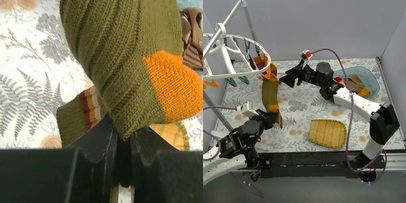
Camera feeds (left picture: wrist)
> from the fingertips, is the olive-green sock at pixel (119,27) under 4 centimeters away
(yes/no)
No
